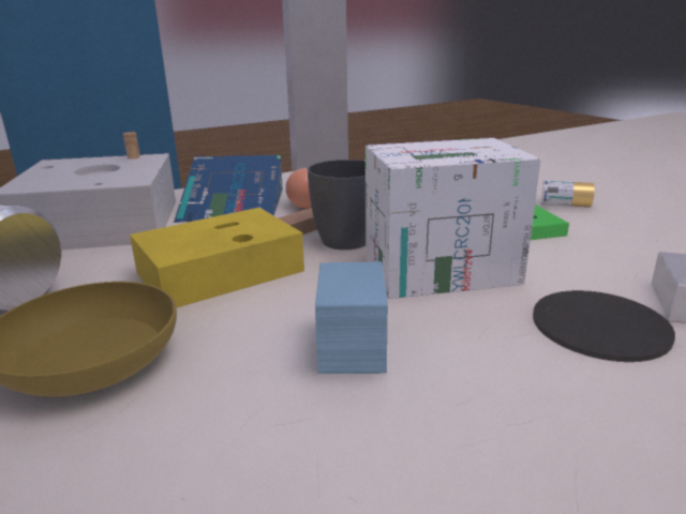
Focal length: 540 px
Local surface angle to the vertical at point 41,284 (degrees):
1 deg
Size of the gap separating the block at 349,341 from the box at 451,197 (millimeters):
34 mm
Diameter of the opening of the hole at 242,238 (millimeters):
16 mm
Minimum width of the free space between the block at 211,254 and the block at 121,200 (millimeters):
56 mm
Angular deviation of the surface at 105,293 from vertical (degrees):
17 deg
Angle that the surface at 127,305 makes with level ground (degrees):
52 deg
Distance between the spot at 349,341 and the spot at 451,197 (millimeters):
133 mm
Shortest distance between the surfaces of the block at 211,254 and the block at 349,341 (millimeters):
80 mm
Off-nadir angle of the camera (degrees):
66 deg
